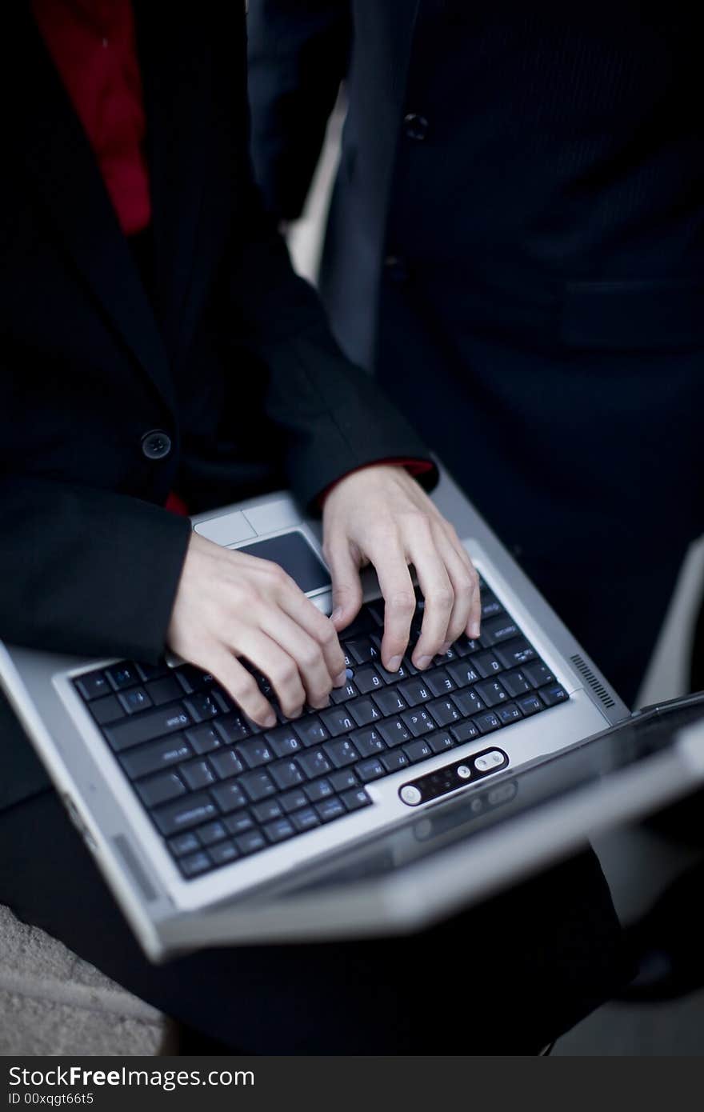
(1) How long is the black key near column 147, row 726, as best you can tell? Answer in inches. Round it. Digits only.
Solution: 2
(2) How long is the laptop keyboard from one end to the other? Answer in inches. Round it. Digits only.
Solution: 9
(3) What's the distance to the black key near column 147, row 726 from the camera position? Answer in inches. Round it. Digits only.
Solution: 28
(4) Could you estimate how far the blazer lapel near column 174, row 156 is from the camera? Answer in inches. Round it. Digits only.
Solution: 31
